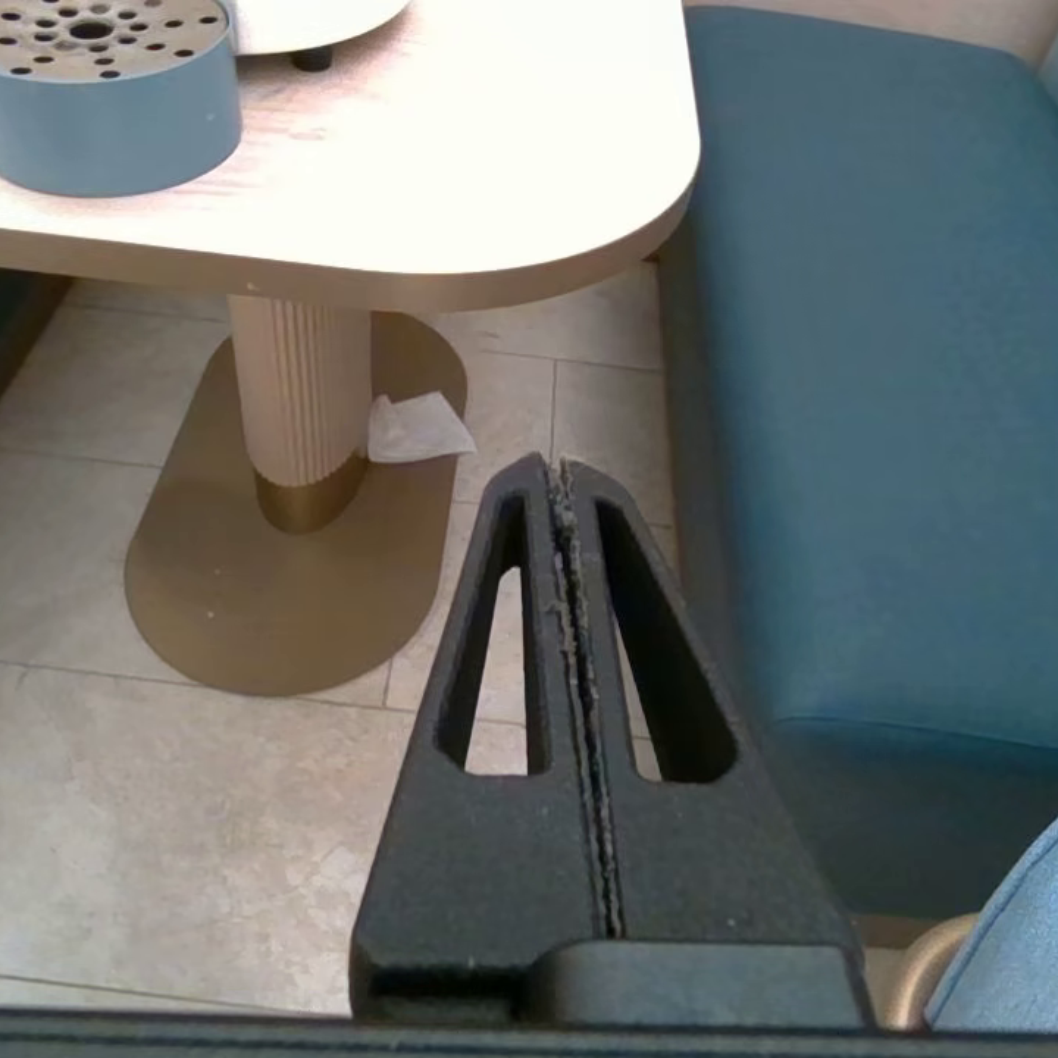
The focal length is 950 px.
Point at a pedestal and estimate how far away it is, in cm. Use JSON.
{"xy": [300, 413], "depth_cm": 104.5}
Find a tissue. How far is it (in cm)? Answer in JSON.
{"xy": [415, 431], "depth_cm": 129.5}
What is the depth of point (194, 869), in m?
0.92
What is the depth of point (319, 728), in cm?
102.3
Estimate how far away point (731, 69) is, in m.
1.19
